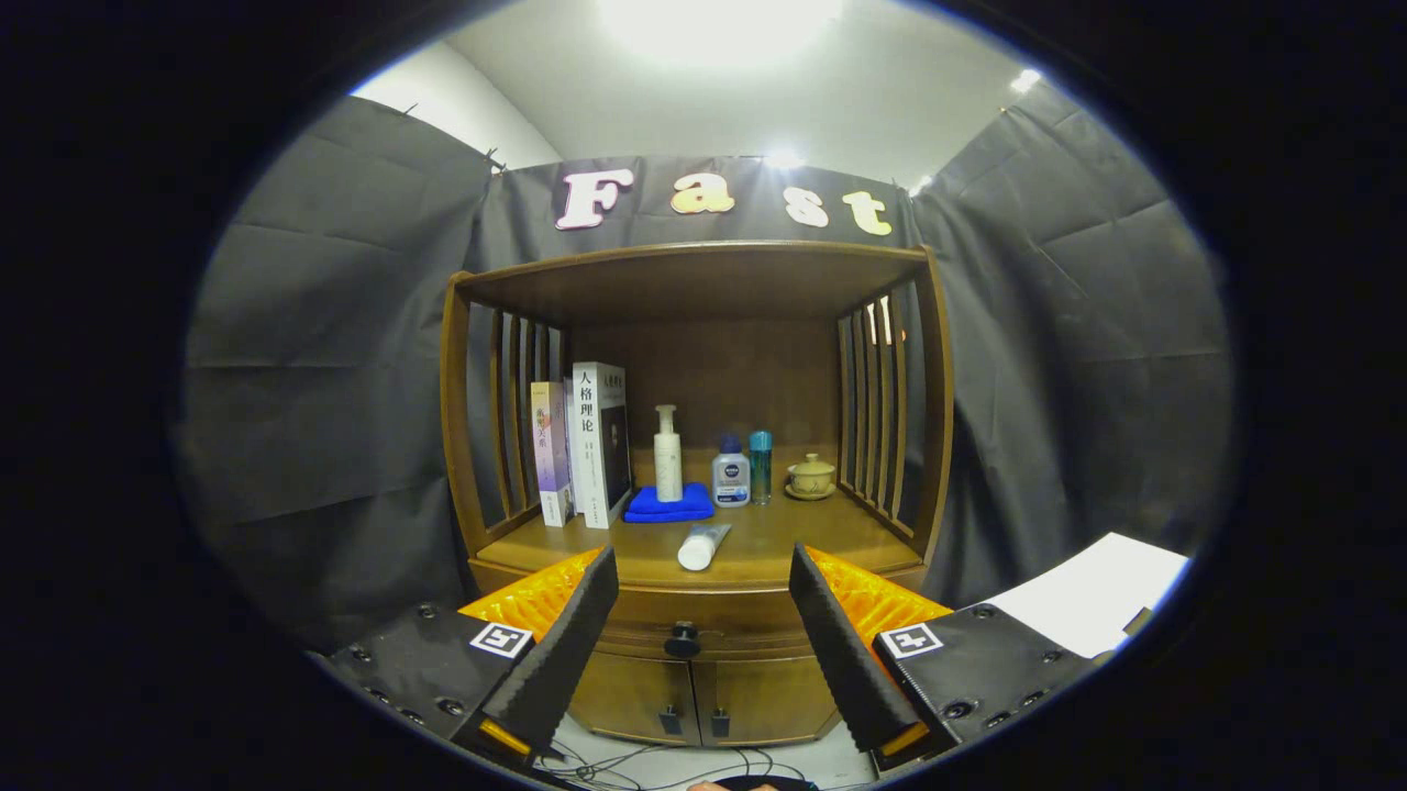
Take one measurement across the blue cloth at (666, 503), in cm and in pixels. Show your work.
Real size ≈ 12.6 cm
Endpoints: (629, 507), (710, 500)
Apparent size = √((710 − 629)² + (507 − 500)²) = 81 px
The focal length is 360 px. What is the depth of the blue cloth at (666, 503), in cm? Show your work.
Depth = focal length × real size ÷ apparent size = 360 × 12.6 ÷ 81 = 56.0 cm
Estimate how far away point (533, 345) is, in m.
0.531
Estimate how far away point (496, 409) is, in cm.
43.2
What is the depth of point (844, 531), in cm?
44.1
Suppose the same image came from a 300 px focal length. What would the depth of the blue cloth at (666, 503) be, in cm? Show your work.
Depth = focal length × real size ÷ apparent size = 300 × 12.6 ÷ 81 = 46.7 cm
